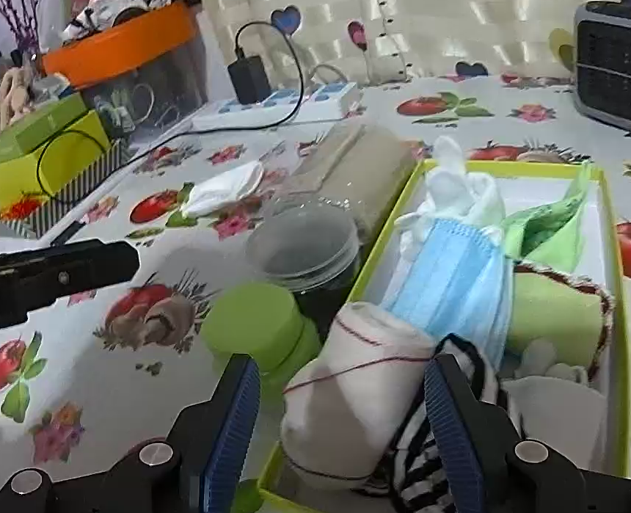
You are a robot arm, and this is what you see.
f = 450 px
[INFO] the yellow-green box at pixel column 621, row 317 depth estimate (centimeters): 19
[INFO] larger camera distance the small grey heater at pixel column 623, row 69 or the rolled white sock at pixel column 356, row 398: small grey heater
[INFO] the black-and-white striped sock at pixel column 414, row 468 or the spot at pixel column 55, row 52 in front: black-and-white striped sock at pixel column 414, row 468
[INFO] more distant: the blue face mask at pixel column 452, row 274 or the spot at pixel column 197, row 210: spot at pixel column 197, row 210
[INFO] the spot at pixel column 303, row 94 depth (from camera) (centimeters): 57
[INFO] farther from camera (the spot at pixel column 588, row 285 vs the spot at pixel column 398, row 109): spot at pixel column 398, row 109
